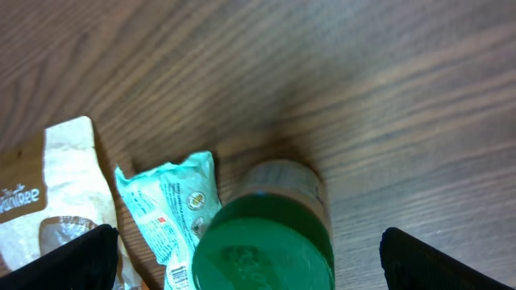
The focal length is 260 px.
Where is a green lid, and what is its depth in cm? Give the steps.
Pixel: (255, 254)
Opposite edges: (195, 253), (320, 253)
Size in the image = 320 - 195 = 125 px
Physical size ≈ 5.6 cm
Distance from the camera = focal length · physical size / size in the image = 260 · 5.6 / 125 = 11.6 cm
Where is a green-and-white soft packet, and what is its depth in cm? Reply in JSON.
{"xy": [169, 194], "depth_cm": 17.6}
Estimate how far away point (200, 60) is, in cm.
18.4
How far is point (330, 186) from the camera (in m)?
0.186
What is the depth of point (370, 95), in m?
0.167
